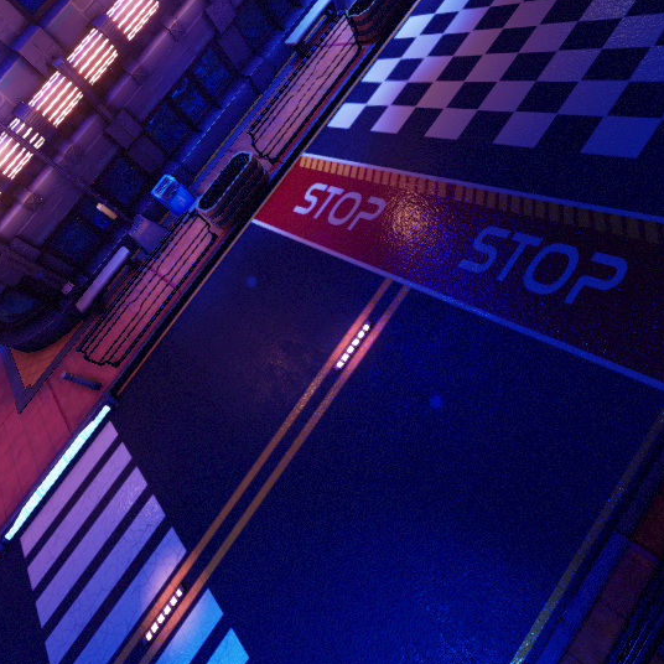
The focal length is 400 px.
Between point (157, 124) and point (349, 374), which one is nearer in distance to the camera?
point (349, 374)

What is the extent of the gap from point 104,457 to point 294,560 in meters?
6.42

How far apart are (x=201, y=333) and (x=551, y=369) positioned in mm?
8288

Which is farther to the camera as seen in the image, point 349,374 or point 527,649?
point 349,374

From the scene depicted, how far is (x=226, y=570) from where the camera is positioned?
23.9 feet

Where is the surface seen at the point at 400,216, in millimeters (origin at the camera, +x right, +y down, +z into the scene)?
(1574, -2648, 9084)

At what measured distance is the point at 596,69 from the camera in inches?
325

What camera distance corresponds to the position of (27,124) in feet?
33.9

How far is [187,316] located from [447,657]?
957cm

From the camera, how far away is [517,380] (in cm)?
632

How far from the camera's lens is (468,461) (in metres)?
6.14

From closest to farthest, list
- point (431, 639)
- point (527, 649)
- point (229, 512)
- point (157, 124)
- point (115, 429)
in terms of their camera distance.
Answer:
point (527, 649), point (431, 639), point (229, 512), point (115, 429), point (157, 124)

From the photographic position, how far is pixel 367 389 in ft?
24.7

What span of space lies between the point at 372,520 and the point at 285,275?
6077 mm

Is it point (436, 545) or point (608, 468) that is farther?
point (436, 545)

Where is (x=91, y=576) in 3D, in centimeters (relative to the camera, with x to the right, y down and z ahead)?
(-535, 543, 876)

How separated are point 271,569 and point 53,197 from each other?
12141mm

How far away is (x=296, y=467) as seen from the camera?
24.7ft

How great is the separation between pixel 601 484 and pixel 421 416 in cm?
261

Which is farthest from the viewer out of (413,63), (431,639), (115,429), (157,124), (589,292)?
(157,124)

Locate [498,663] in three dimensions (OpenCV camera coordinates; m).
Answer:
(2.09, 4.15, 4.96)

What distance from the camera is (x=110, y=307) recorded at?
10.7 m

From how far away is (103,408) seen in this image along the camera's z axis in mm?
11052
